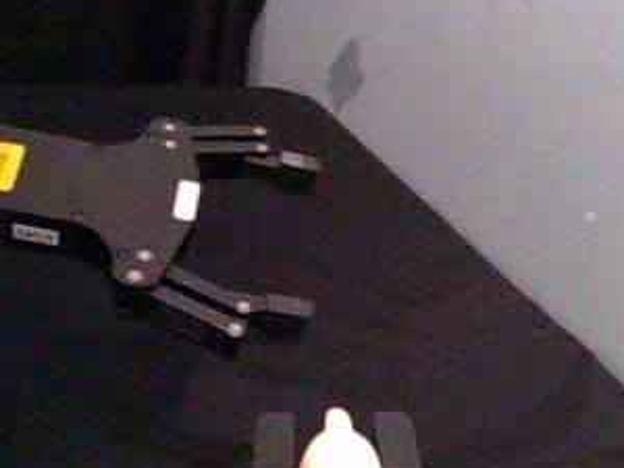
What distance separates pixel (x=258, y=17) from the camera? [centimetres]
about 97.0 centimetres
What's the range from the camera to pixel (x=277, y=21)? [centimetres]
about 92.8 centimetres
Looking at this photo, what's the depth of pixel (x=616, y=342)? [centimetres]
about 51.3 centimetres
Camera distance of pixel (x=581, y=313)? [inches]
about 21.1 inches
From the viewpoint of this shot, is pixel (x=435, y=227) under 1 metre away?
yep
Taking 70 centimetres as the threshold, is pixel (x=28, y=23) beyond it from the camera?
yep
